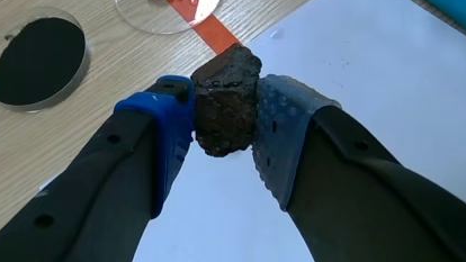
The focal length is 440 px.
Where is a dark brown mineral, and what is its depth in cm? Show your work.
Location: (226, 82)
Opposite edges: (196, 100), (256, 100)
Size in the image = 256 - 196 = 60 px
Real size ≈ 1.9 cm
Depth = focal length × real size / size in the image = 440 × 1.9 / 60 = 13.9 cm
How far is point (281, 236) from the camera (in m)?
0.270
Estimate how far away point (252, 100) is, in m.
0.139
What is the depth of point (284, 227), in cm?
27.2
